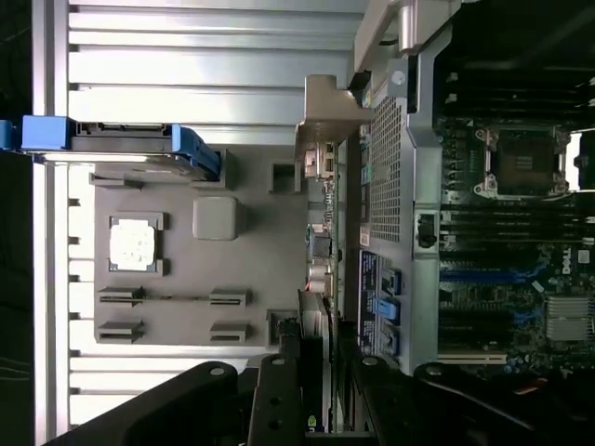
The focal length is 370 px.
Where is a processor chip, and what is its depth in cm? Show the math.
Pixel: (131, 242)
Opposite edges: (132, 219), (132, 270)
Size in the image = 270 − 219 = 51 px
Actual size ≈ 5.0 cm
Depth = focal length × actual size ÷ size in the image = 370 × 5.0 ÷ 51 = 36.3 cm
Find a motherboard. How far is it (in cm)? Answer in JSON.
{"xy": [503, 232], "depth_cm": 36.6}
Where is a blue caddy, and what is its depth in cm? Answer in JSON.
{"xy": [121, 145], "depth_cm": 22.6}
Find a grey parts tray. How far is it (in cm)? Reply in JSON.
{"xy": [260, 242], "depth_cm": 37.6}
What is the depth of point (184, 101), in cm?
37.6
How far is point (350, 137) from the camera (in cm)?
36.4
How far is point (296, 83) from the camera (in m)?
0.377
